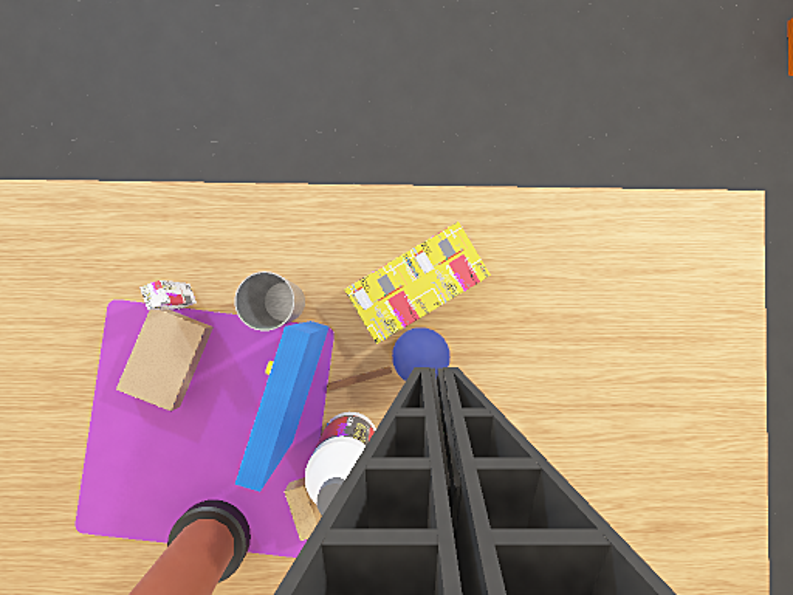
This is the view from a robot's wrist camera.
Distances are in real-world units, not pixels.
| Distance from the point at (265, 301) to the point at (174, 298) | 10 cm |
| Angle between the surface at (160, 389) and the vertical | 90° |
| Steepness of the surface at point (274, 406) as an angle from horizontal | 0° |
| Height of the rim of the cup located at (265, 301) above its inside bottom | 8 cm |
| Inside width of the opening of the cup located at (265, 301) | 6 cm |
